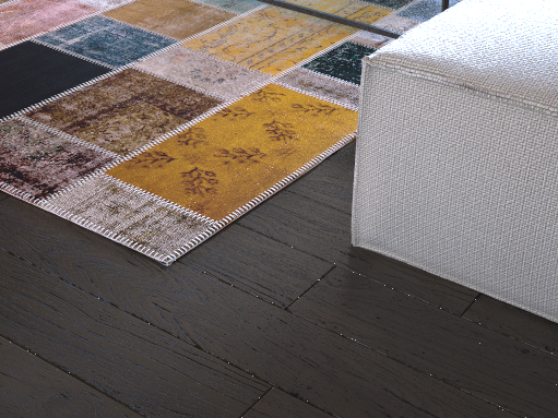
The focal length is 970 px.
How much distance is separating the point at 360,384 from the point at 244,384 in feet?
0.53

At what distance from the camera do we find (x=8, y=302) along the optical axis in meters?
1.49

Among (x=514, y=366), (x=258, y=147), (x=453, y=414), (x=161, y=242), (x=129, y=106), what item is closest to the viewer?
(x=453, y=414)

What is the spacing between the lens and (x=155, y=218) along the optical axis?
5.54 ft

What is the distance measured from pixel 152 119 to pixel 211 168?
24 cm

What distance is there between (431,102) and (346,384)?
1.43 feet

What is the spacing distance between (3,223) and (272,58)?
0.88 metres

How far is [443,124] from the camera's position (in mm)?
1443

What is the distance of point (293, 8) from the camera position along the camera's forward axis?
2.57 metres

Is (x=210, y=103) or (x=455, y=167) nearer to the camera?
(x=455, y=167)

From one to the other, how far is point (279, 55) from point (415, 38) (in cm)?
85

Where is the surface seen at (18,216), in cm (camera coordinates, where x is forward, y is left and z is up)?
(170, 45, -1)

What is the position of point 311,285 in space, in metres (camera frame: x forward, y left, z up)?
(1.55, -0.05, -0.12)

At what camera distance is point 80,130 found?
1961 mm

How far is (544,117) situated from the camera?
1.35 m

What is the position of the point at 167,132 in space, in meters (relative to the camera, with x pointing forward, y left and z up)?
(1.97, 0.23, 0.16)

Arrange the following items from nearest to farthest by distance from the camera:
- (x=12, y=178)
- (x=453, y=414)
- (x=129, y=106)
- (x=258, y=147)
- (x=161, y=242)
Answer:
(x=453, y=414)
(x=161, y=242)
(x=12, y=178)
(x=258, y=147)
(x=129, y=106)

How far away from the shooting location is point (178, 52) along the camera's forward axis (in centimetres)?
232

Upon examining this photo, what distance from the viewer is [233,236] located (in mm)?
1667

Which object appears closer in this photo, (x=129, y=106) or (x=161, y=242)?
(x=161, y=242)

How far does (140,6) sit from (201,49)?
343 mm

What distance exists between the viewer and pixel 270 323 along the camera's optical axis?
4.81 feet

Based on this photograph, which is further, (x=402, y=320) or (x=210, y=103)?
(x=210, y=103)
